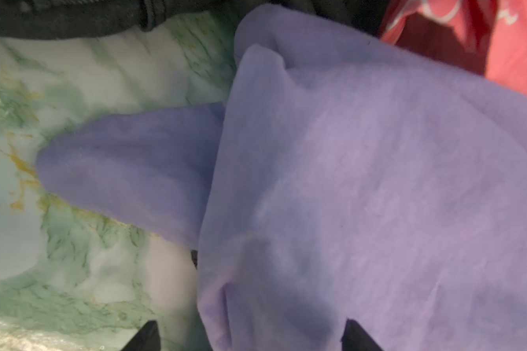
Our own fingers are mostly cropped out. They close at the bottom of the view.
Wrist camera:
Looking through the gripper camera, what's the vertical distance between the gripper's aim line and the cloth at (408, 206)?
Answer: Up 1.4 inches.
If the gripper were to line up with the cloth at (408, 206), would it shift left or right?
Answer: Right.
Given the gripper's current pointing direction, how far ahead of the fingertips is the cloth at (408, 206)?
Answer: 0.9 inches.
